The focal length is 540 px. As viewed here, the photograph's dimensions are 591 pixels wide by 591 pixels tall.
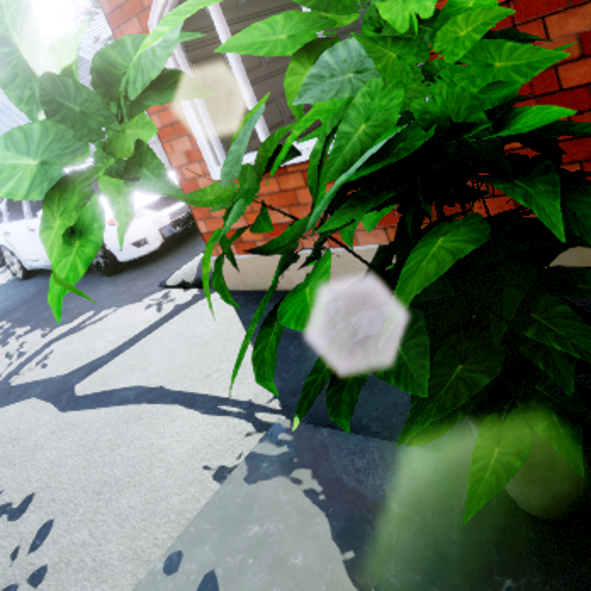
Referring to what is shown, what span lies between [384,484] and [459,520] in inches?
20.3

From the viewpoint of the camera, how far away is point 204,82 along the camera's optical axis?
183 inches

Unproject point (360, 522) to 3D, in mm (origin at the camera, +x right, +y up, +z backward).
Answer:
(225, -771, -2120)

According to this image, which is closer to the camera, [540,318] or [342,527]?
[540,318]

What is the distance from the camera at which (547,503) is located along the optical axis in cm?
155

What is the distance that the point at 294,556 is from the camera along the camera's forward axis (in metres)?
2.10

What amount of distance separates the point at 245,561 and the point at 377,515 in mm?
506

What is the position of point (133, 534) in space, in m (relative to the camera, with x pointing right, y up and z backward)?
(-0.76, -1.06, -2.73)

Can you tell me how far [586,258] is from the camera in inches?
118

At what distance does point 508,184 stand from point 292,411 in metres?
2.25

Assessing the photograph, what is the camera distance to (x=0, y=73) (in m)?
1.12

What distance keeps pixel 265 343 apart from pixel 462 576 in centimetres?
83

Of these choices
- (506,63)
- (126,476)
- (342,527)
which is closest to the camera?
(506,63)

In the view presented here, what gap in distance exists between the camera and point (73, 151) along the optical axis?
49.3 inches

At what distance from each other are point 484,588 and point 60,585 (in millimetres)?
1932

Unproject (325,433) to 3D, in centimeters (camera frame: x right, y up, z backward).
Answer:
(13, -59, -260)

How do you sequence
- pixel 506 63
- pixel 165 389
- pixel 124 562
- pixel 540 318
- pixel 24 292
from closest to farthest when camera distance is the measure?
1. pixel 506 63
2. pixel 540 318
3. pixel 124 562
4. pixel 165 389
5. pixel 24 292

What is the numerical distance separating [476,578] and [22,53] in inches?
67.1

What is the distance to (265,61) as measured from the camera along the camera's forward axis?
525 centimetres

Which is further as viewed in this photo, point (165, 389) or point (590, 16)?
point (165, 389)

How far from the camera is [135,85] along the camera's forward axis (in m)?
1.29

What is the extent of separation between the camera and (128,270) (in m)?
7.01

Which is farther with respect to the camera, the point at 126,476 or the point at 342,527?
the point at 126,476
